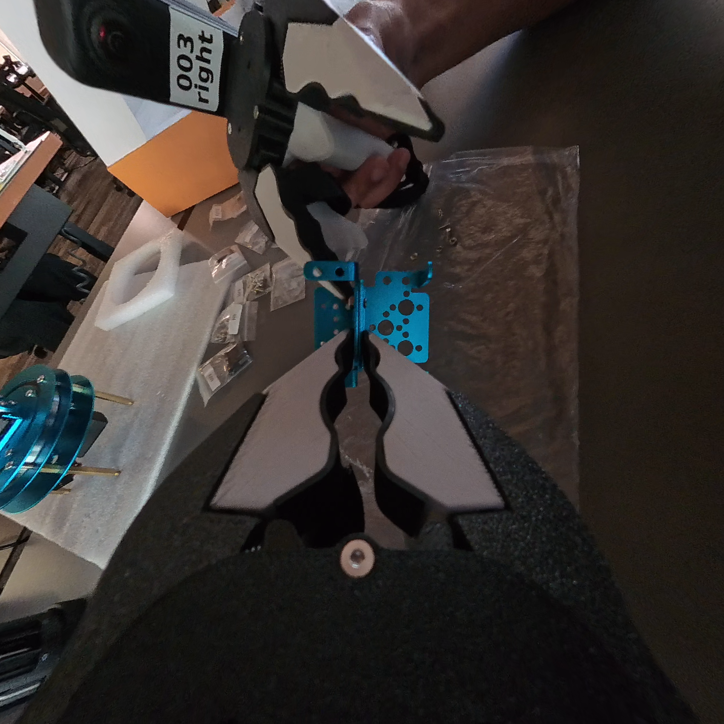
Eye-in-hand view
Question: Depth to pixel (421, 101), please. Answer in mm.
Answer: 102 mm.

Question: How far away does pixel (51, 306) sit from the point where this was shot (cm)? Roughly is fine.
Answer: 138 cm.

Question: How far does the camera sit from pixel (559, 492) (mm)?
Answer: 66 mm.

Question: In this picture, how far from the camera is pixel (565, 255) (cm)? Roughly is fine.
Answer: 20 cm.

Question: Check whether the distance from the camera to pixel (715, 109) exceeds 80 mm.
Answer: Yes.

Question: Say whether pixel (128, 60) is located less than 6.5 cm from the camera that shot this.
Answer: No.

